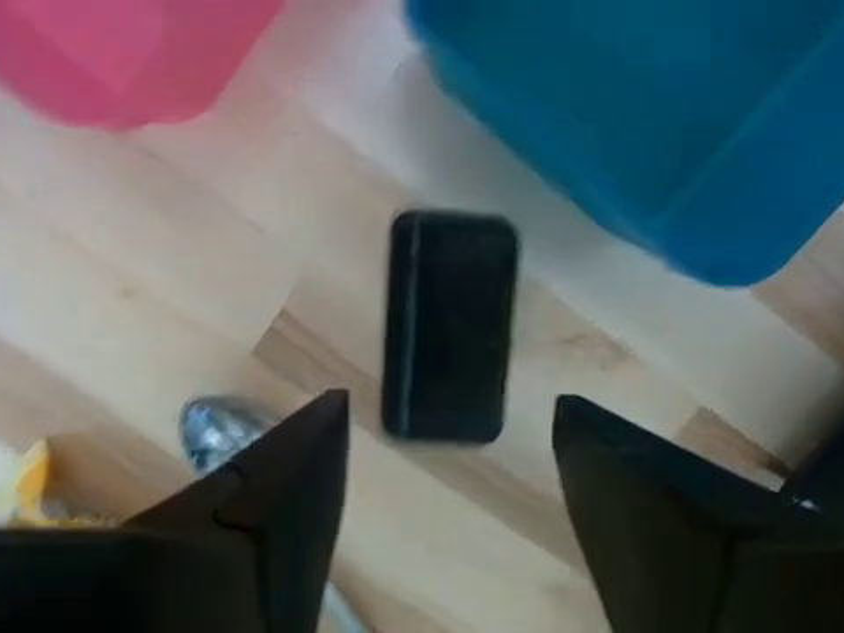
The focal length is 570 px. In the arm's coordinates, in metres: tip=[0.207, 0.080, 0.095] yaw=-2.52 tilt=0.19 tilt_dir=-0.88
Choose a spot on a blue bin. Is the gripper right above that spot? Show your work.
Blue bin: at (707, 113)
Where the gripper would land: (432, 318)
Gap right in the image ≈ 0.099 m
Gap up in the image ≈ 0.077 m
Image right, in the arm's axes = (cos(yaw), sin(yaw)) = (cos(-2.52), sin(-2.52)) = (-0.813, -0.582)
Image up, in the arm's axes = (-sin(yaw), cos(yaw)) = (0.582, -0.813)
Move = gap right * image right + gap up * image up = 0.099 * (-0.813, -0.582) + 0.077 * (0.582, -0.813) = (-0.036, -0.120) m
Goal = tip + move = (0.207, 0.080) + (-0.036, -0.120) = (0.171, -0.040) m
Distance to move = sqrt((-0.036)^2 + (-0.120)^2) = 0.125 m
Lined up (within 0.02 m)? 0.125 >= 0.02, so no
